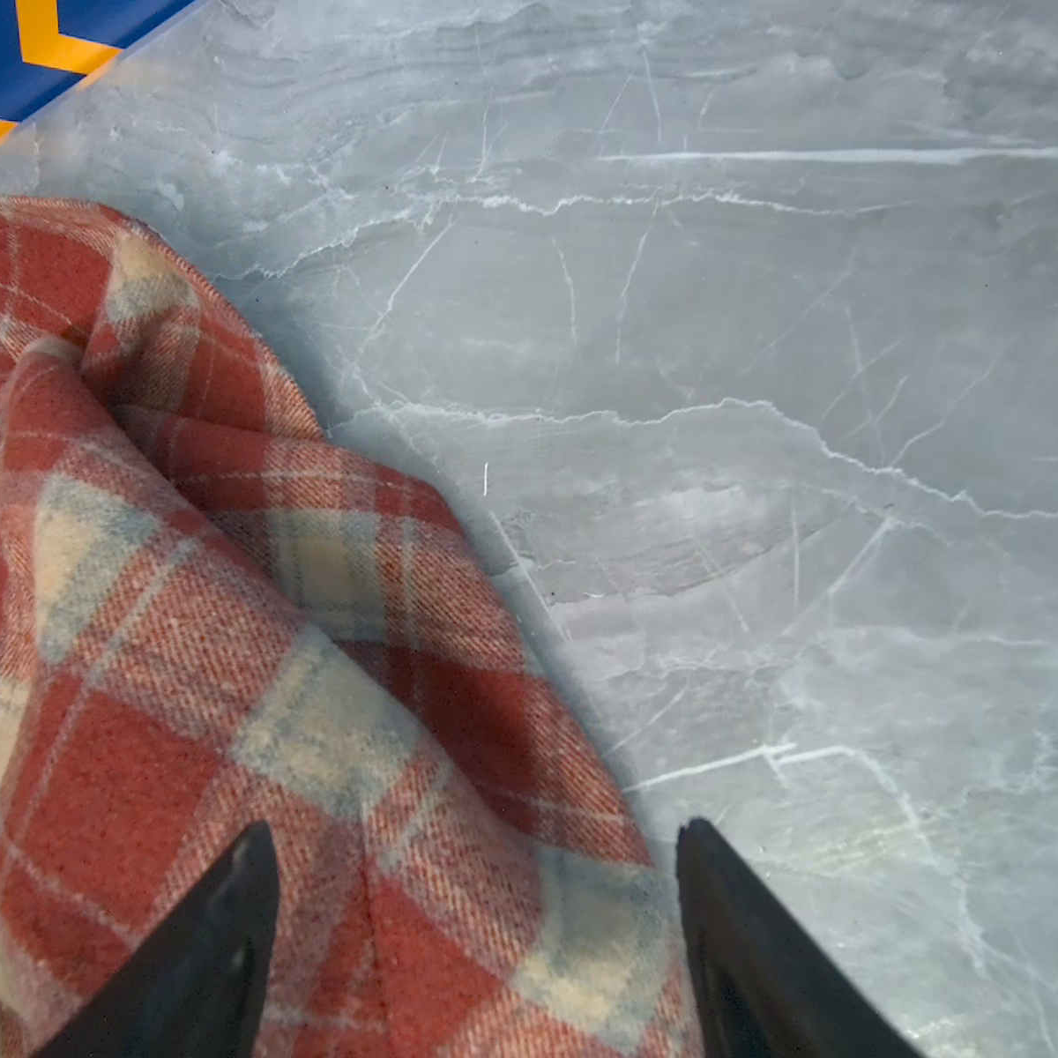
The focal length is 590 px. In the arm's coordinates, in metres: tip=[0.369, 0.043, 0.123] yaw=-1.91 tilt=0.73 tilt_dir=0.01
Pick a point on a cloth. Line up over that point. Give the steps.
Cloth: at (86, 622)
Going straight down, the gripper lands at: (556, 754)
Error right in the picture ≈ -0.111 m
Error up in the picture ≈ 0.036 m
Picture right, in the arm's axes = (cos(yaw), sin(yaw)) = (cos(-1.91), sin(-1.91)) = (-0.333, -0.943)
Picture up, in the arm's axes = (-sin(yaw), cos(yaw)) = (0.943, -0.333)
Move = error right × picture right + error up × picture up = -0.111 × (-0.333, -0.943) + 0.036 × (0.943, -0.333) = (0.071, 0.093) m
Goal = tip + move = (0.369, 0.043) + (0.071, 0.093) = (0.440, 0.136) m
Length of the move = √(0.071² + 0.093²) = 0.117 m
Lined up already (within 0.02 m)? 0.117 ≥ 0.02, so no
